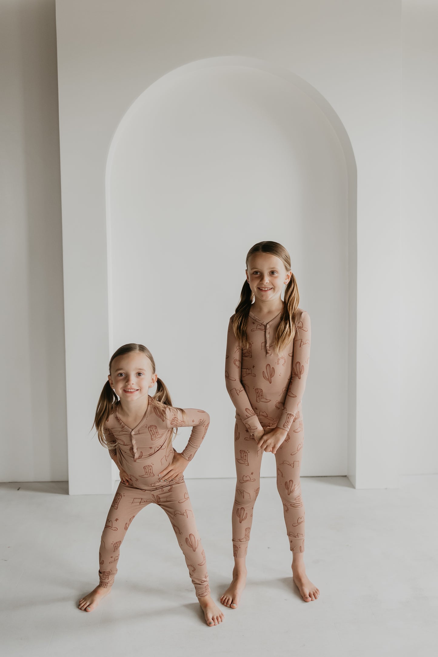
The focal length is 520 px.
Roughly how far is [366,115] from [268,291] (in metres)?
1.62

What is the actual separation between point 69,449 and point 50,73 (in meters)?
2.19

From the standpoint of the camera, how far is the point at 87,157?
2.88 meters

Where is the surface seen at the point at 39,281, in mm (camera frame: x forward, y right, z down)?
(3117, -1083, -284)

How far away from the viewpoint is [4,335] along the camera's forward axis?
315cm

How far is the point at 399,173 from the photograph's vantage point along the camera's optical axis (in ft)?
9.70

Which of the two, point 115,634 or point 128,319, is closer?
point 115,634

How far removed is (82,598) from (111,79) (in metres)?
2.57

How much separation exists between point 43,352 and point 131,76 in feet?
5.51

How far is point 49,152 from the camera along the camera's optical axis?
10.0ft

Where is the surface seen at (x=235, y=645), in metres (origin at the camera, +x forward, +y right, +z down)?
(1.75, 0.06, 1.07)

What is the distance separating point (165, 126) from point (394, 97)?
51.8 inches

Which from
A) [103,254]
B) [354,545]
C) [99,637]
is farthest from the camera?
[103,254]

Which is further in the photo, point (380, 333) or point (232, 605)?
point (380, 333)

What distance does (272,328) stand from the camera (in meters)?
1.96

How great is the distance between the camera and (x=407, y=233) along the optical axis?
3.16m

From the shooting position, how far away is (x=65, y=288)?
2939 millimetres

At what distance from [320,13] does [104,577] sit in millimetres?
3007

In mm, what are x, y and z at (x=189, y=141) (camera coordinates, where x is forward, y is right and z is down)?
(3059, -176, -1110)

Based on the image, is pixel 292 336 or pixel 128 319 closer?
pixel 292 336

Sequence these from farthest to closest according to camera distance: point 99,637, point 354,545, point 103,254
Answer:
point 103,254, point 354,545, point 99,637

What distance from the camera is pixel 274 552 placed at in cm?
234

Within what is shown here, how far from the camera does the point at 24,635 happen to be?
1812 millimetres
